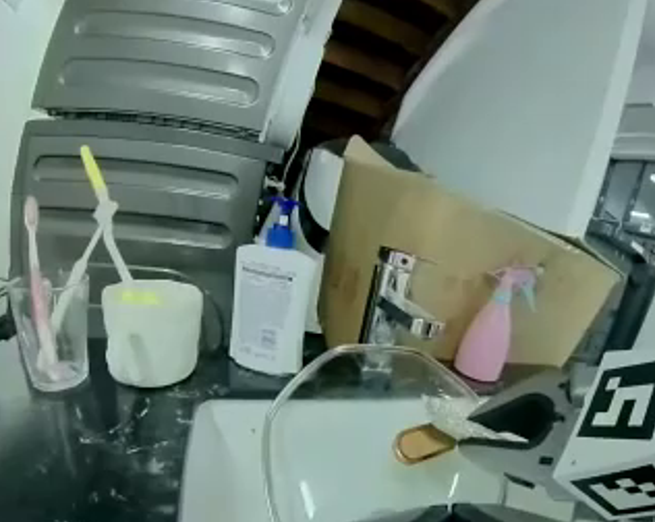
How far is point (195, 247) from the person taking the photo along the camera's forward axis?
0.655m

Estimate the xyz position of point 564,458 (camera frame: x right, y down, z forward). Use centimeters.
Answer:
(12.5, 10.5, 11.2)

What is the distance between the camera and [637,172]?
3.913 metres

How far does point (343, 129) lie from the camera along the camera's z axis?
239.9 centimetres

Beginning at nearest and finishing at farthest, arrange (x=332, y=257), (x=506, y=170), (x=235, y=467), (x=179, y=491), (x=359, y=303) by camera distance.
(x=179, y=491), (x=235, y=467), (x=359, y=303), (x=332, y=257), (x=506, y=170)

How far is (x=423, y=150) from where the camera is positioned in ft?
6.085

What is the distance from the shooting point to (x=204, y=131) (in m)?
0.635

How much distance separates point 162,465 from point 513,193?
1214mm

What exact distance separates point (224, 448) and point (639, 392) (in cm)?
38.2

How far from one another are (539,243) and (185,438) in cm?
56.7

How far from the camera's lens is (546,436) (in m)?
0.161

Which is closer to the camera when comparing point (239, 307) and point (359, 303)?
point (239, 307)

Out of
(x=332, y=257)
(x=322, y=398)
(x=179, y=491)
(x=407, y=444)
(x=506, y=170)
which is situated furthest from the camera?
(x=506, y=170)

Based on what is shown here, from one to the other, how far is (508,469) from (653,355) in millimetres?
135

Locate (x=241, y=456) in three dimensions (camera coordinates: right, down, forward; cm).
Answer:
(-10.8, 20.4, 31.3)

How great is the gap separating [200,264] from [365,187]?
1.177 feet

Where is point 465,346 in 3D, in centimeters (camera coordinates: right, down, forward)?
(22.4, 13.7, 47.0)

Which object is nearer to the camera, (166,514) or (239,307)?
(166,514)

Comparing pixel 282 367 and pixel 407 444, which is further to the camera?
pixel 282 367

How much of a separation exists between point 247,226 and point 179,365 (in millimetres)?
381

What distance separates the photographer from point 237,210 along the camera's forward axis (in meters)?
0.659

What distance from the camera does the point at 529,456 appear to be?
6.20 inches

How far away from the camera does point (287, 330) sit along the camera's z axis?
37.0cm
